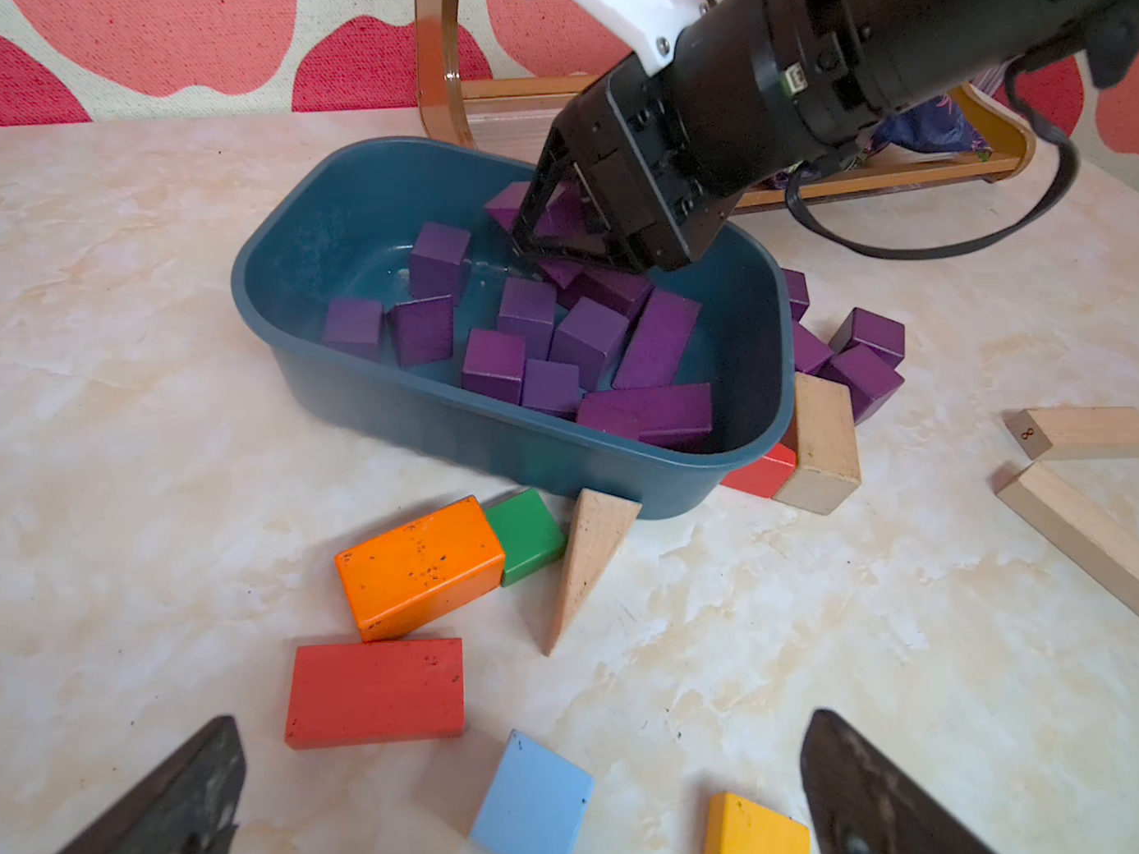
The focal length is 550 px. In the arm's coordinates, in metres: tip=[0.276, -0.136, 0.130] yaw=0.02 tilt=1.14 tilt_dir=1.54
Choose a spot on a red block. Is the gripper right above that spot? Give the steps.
Red block: at (372, 694)
Going straight down, the gripper lands at: (484, 802)
Error right in the picture ≈ -0.039 m
Error up in the picture ≈ 0.031 m
Picture right, in the arm's axes = (cos(yaw), sin(yaw)) = (cos(0.02), sin(0.02)) = (1.000, 0.020)
Picture up, in the arm's axes = (-sin(yaw), cos(yaw)) = (-0.020, 1.000)
Move = error right × picture right + error up × picture up = -0.039 × (1.000, 0.020) + 0.031 × (-0.020, 1.000) = (-0.040, 0.030) m
Target = tip + move = (0.276, -0.136) + (-0.040, 0.030) = (0.236, -0.106) m
Distance to move = √((-0.040)² + 0.030²) = 0.050 m
Lined up (within 0.02 m)? 0.050 ≥ 0.02, so no
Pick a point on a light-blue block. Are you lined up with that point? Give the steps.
Light-blue block: at (532, 810)
Going straight down, the gripper lands at: (484, 802)
Error right in the picture ≈ 0.014 m
Error up in the picture ≈ -0.002 m
Picture right, in the arm's axes = (cos(yaw), sin(yaw)) = (cos(0.02), sin(0.02)) = (1.000, 0.020)
Picture up, in the arm's axes = (-sin(yaw), cos(yaw)) = (-0.020, 1.000)
Move = error right × picture right + error up × picture up = 0.014 × (1.000, 0.020) + (-0.002) × (-0.020, 1.000) = (0.014, -0.002) m
Target = tip + move = (0.276, -0.136) + (0.014, -0.002) = (0.290, -0.138) m
Distance to move = √(0.014² + (-0.002)²) = 0.014 m
Lined up (within 0.02 m)? 0.014 < 0.02, so yes
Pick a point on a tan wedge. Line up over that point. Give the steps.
Tan wedge: at (581, 557)
Going straight down, the gripper lands at: (484, 802)
Error right in the picture ≈ 0.036 m
Error up in the picture ≈ 0.076 m
Picture right, in the arm's axes = (cos(yaw), sin(yaw)) = (cos(0.02), sin(0.02)) = (1.000, 0.020)
Picture up, in the arm's axes = (-sin(yaw), cos(yaw)) = (-0.020, 1.000)
Move = error right × picture right + error up × picture up = 0.036 × (1.000, 0.020) + 0.076 × (-0.020, 1.000) = (0.034, 0.077) m
Target = tip + move = (0.276, -0.136) + (0.034, 0.077) = (0.310, -0.059) m
Distance to move = √(0.034² + 0.077²) = 0.084 m
Lined up before moving (within 0.02 m)? 0.084 ≥ 0.02, so no
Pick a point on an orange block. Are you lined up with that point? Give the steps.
Orange block: at (419, 567)
Going straight down, the gripper lands at: (484, 802)
Error right in the picture ≈ -0.027 m
Error up in the picture ≈ 0.070 m
Picture right, in the arm's axes = (cos(yaw), sin(yaw)) = (cos(0.02), sin(0.02)) = (1.000, 0.020)
Picture up, in the arm's axes = (-sin(yaw), cos(yaw)) = (-0.020, 1.000)
Move = error right × picture right + error up × picture up = -0.027 × (1.000, 0.020) + 0.070 × (-0.020, 1.000) = (-0.028, 0.069) m
Target = tip + move = (0.276, -0.136) + (-0.028, 0.069) = (0.248, -0.067) m
Distance to move = √((-0.028)² + 0.069²) = 0.074 m
Lined up (within 0.02 m)? 0.074 ≥ 0.02, so no
